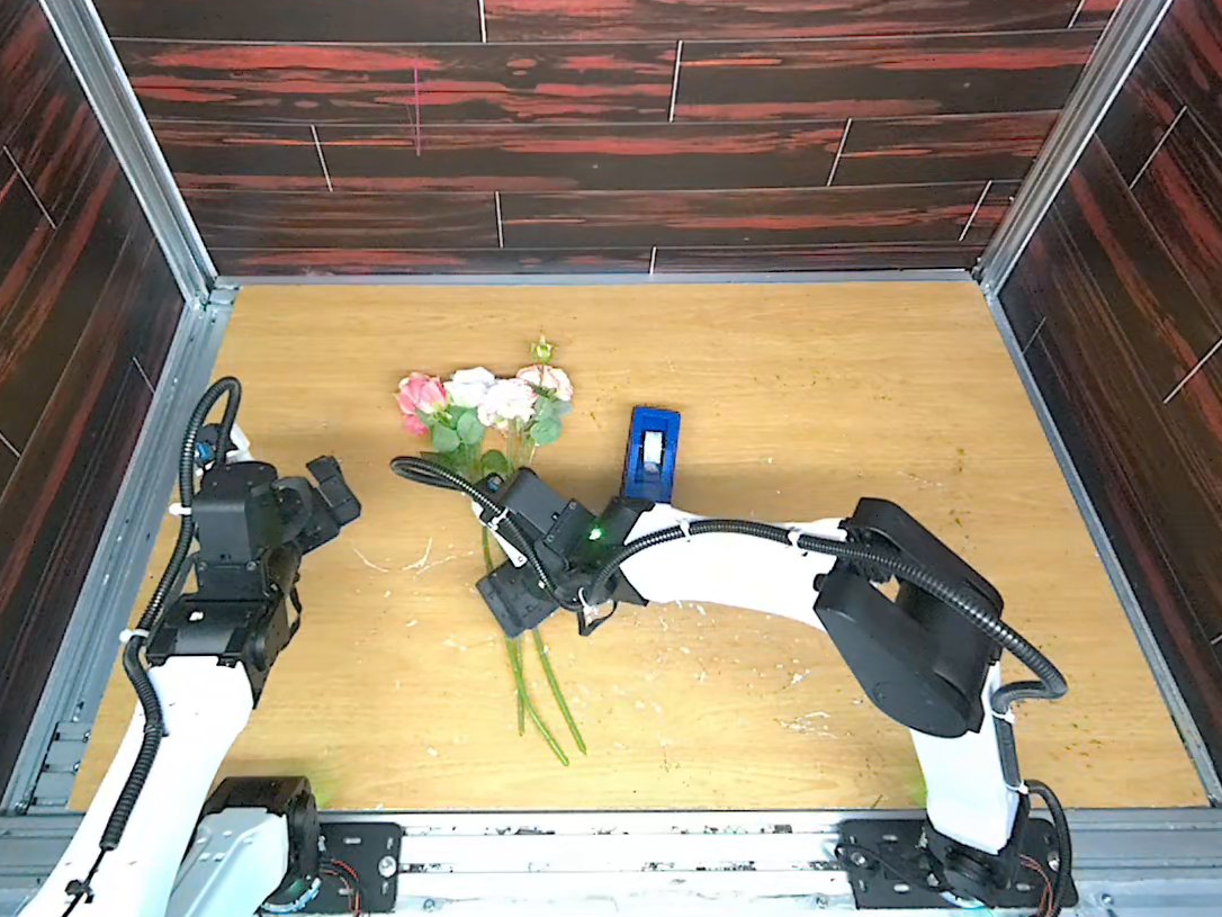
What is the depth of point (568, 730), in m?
0.83
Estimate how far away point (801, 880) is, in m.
0.75
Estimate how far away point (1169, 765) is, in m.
0.81
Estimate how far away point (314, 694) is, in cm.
85.6
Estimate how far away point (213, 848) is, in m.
0.59
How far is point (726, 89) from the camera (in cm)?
98.7
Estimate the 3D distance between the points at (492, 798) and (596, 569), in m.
0.32
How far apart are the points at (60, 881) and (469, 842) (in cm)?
43.1
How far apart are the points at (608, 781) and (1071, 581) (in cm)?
57.2
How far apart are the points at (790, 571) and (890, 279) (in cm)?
82.2
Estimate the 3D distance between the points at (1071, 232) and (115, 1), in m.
1.19
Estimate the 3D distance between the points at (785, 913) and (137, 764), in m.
0.57
